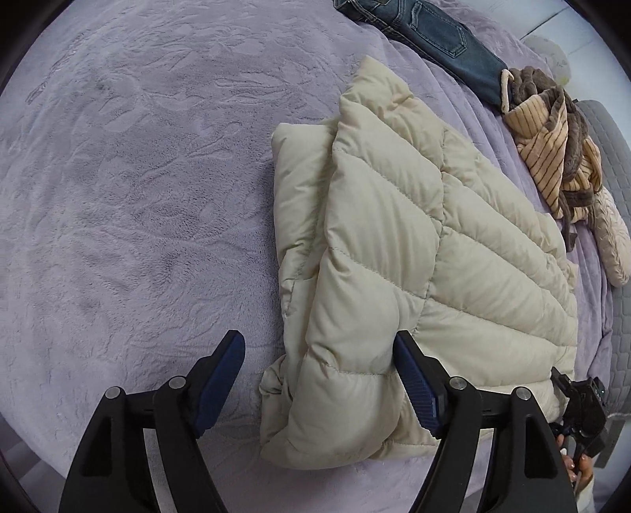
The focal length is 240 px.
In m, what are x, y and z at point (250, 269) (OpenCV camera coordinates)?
(-0.041, 0.000, 0.144)

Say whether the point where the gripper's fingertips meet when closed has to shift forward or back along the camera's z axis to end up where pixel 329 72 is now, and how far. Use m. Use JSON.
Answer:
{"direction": "forward", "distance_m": 0.059}

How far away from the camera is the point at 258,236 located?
0.484ft

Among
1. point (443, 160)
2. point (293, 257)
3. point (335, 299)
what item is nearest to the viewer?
point (335, 299)

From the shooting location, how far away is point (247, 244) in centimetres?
14.5

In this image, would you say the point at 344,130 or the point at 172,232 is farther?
the point at 172,232

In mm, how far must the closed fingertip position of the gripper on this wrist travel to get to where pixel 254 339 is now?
39

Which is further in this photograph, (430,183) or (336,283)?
(430,183)

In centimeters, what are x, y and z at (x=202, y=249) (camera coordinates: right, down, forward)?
(-7.0, -1.2, 13.6)

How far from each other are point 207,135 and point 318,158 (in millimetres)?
94

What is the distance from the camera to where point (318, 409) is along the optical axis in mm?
86

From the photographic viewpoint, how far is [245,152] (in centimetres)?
15.3

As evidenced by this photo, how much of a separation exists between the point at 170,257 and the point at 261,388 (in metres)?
0.094

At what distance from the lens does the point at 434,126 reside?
0.135m

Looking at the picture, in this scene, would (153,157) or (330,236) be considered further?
(153,157)

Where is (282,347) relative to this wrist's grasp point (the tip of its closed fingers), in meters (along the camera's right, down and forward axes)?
(-0.021, 0.012, 0.009)

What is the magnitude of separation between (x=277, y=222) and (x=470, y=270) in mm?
114

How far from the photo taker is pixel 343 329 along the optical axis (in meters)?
0.091

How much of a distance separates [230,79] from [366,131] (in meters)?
0.147

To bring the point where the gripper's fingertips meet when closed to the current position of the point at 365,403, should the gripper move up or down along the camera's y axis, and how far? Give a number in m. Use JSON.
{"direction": "down", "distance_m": 0.022}

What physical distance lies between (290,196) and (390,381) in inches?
3.99

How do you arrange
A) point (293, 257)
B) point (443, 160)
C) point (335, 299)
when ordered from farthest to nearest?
point (443, 160) → point (293, 257) → point (335, 299)

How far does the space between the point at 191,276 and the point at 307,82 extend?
197 mm

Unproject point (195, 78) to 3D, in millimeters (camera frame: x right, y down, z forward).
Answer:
(-105, -164, 141)

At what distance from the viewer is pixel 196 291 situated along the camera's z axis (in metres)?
0.131

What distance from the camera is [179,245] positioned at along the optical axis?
0.429ft

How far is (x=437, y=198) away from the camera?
0.123m
